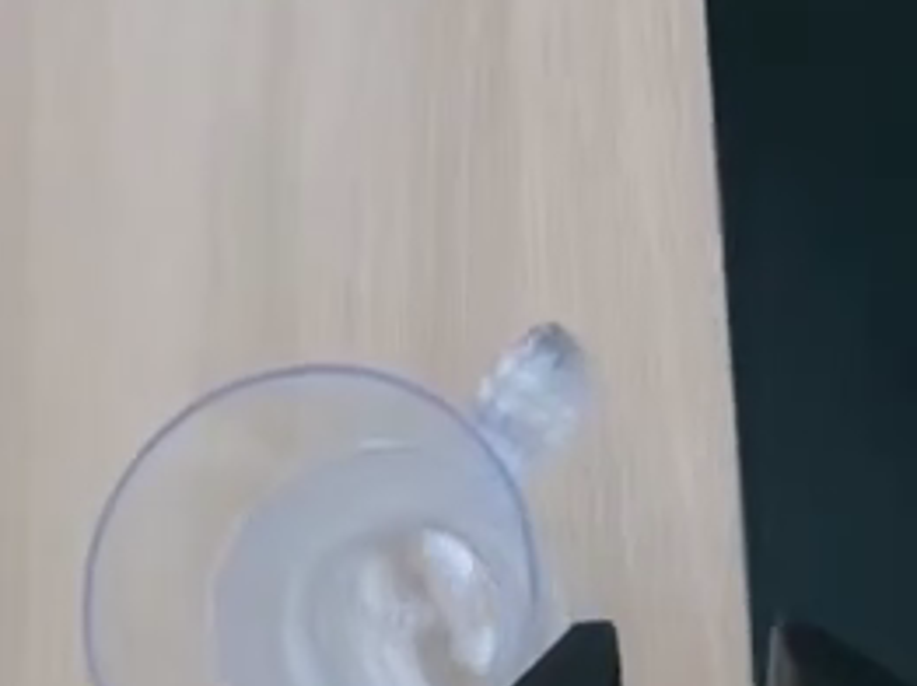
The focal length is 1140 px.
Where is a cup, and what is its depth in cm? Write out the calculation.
Location: (323, 617)
Edge pixels: (87, 635), (539, 562)
Apparent size = sqrt((539 - 87)^2 + (635 - 562)^2) = 458 px
Real size ≈ 10.6 cm
Depth = focal length * real size / apparent size = 1140 * 10.6 / 458 = 26.4 cm
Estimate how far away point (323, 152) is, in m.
0.280
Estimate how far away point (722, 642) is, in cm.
24.9
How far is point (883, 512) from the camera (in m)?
0.394
